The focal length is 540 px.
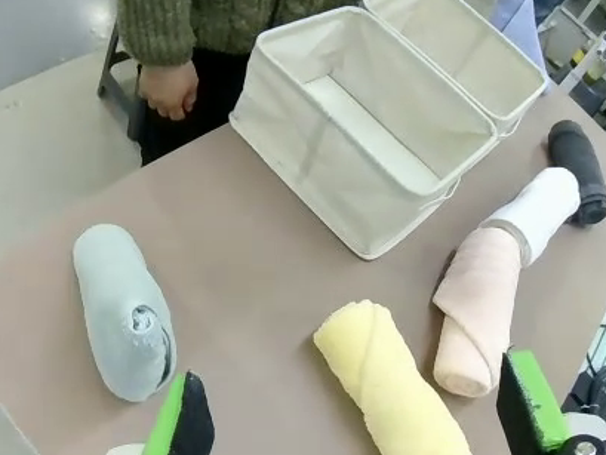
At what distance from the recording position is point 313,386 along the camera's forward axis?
558 millimetres

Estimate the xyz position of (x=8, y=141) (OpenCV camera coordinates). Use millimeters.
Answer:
(-950, -276, 1541)

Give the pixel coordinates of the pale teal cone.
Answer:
(123, 310)

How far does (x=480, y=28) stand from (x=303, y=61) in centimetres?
33.9

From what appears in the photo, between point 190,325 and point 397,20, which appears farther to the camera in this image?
point 397,20

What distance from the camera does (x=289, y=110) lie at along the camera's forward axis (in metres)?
0.617

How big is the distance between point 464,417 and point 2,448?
1.111 metres

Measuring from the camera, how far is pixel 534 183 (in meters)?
0.773

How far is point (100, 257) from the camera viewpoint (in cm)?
47.2

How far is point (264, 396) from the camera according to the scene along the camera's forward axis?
0.535m

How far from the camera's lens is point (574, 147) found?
2.829ft

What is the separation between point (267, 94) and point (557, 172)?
48.2 cm

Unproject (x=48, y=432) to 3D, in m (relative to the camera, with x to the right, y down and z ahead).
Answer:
(-0.239, 0.193, 0.442)

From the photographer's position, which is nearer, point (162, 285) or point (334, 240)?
point (162, 285)

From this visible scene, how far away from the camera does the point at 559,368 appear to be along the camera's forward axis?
680 millimetres

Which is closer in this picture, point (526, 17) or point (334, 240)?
point (334, 240)

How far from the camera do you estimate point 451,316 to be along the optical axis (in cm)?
61.7

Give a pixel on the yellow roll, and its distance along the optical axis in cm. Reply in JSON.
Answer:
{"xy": [396, 402], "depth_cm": 50.0}

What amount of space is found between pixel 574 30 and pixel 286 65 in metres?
3.360
